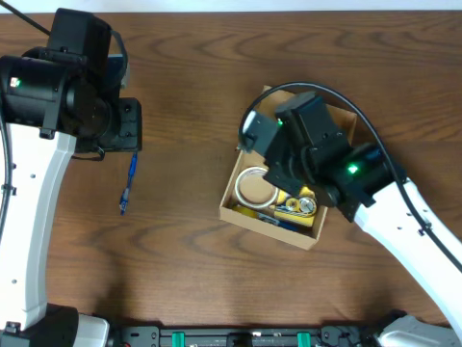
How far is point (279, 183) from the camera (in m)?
0.656
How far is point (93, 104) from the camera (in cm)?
44.5
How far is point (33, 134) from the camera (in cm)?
38.3
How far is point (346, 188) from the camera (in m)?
0.475
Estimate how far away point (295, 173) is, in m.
0.611
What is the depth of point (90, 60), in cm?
46.8
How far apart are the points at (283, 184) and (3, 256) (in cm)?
39.8
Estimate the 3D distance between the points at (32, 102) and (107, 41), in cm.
13.7
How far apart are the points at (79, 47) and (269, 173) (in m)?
0.322
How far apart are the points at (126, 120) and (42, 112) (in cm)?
18.4
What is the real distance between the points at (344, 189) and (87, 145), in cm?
32.3
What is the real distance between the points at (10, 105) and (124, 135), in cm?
18.7
